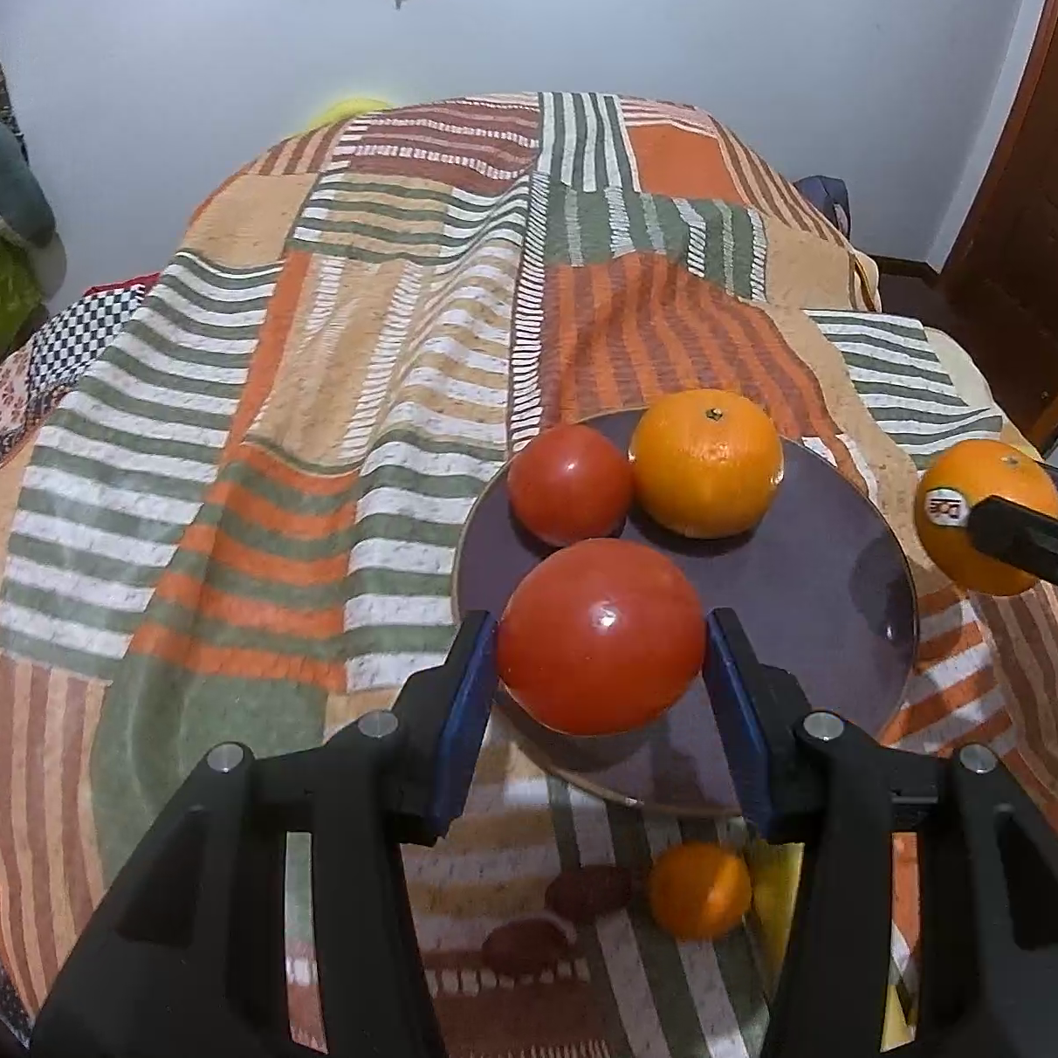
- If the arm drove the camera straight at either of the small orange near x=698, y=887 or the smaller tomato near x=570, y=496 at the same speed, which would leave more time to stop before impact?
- the smaller tomato
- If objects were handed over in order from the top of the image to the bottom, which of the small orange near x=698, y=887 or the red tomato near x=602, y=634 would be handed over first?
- the red tomato
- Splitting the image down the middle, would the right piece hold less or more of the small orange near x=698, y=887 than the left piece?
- more
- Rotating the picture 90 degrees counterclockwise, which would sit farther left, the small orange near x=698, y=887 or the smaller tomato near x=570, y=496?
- the smaller tomato
